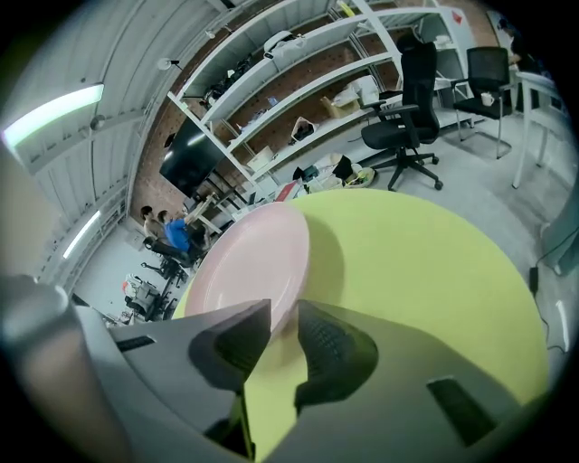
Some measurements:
Question: In this image, which is closer: pixel <197, 207> or pixel <185, 179>?
A) pixel <185, 179> B) pixel <197, 207>
Answer: A

Question: From the camera's point of view, which is nearer: pixel <244, 347> or pixel <206, 221>?
A) pixel <244, 347> B) pixel <206, 221>
Answer: A

Question: is pixel <289, 143> closer than 2 feet to the camera
A) No B) Yes
Answer: A

Question: Relative to the camera, is pixel <232, 124> farther off than pixel <383, 311>?
A) No B) Yes
Answer: B

Question: Measure how far pixel <244, 347> and pixel <197, 207> are from each other.
A) 5.0 feet B) 8.2 feet
Answer: B

